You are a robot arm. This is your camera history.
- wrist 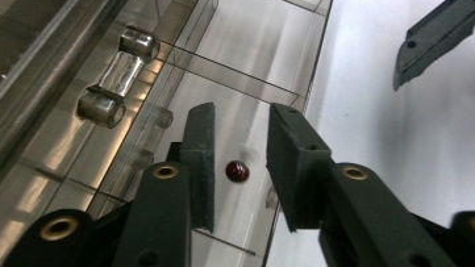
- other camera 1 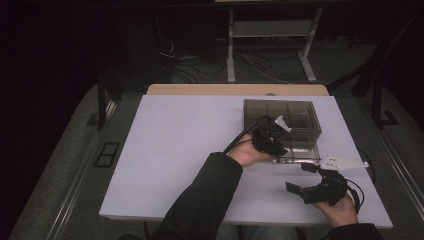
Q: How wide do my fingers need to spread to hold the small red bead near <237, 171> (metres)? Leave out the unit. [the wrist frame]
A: 0.012
